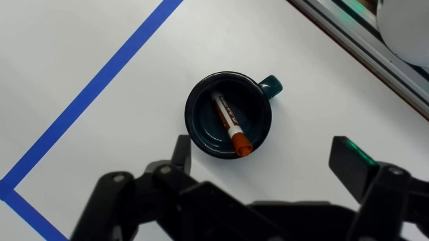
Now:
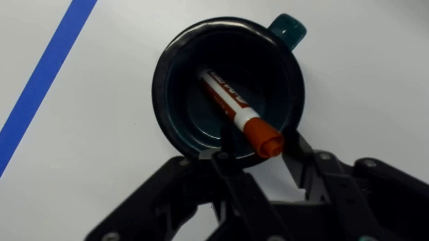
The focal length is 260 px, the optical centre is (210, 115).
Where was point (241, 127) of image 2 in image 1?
[231, 136]
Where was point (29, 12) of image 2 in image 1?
[110, 26]
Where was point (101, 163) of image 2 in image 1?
[134, 137]
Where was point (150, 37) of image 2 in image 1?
[186, 62]
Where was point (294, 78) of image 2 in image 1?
[267, 115]
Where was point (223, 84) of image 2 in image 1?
[226, 107]
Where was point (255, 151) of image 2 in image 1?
[235, 151]
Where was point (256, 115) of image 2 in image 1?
[241, 131]
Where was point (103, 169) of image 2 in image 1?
[135, 141]
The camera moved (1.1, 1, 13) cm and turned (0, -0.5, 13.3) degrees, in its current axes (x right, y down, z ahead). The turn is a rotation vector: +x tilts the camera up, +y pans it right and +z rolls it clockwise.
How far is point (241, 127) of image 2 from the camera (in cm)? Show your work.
Same point in image 1: (231, 136)
Lens distortion: small
With the camera's turn undone = (231, 136) rotated by (0, 0.5, -13.3) degrees = (238, 130)
Disparity in x = 238 - 241 = -3 px, too small to triangulate
Estimated depth ~ 17.6 cm
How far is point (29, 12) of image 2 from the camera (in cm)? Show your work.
Same point in image 1: (110, 26)
Lens distortion: small
With the camera's turn undone = (110, 26) rotated by (0, 0.5, -13.3) degrees = (95, 51)
Disparity in x = 95 - 29 = 66 px
Pixels from centre = 95 - 210 = -115 px
Depth = (focal length * move right - pixels from centre * move ahead) / disparity = (260 * 1.1 - (-115) * 13) / 66 = (286 - (-1495)) / 66 = 1781 / 66 = 27.0 cm
